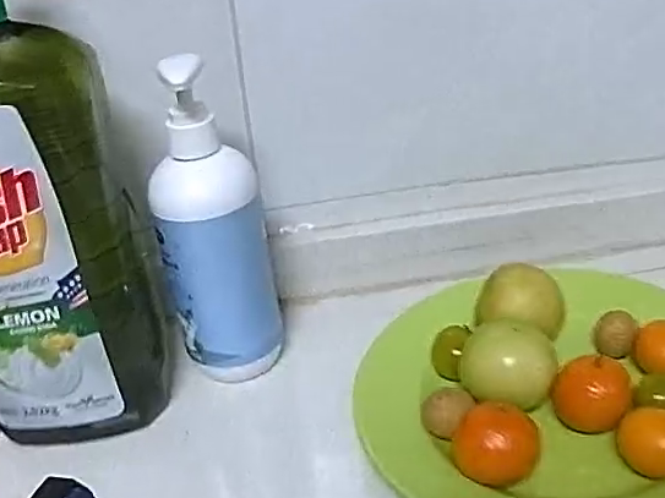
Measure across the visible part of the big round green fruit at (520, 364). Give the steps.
Actual span ≈ 4.7 cm
Endpoints: (463, 353), (554, 372)
Span in pixels = √((554 - 463)² + (372 - 353)²) = 93 px
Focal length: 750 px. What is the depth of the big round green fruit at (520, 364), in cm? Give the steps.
Distance = focal length · actual span / span in pixels = 750 · 4.7 / 93 = 37.9 cm
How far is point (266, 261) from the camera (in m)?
0.41
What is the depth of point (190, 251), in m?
0.38
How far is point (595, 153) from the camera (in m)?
0.51
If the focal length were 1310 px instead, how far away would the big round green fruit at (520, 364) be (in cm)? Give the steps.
Distance = focal length · actual span / span in pixels = 1310 · 4.7 / 93 = 66.2 cm
